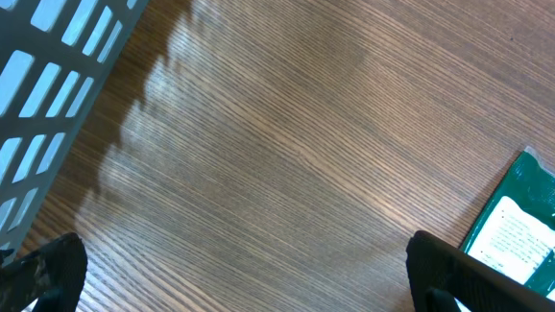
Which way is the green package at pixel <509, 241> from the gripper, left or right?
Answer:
I'd say right.
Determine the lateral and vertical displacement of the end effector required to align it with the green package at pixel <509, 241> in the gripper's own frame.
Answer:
It's 7.9 in right and 4.0 in down.
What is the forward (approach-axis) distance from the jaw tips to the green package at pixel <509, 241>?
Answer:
Estimated 4.2 in.
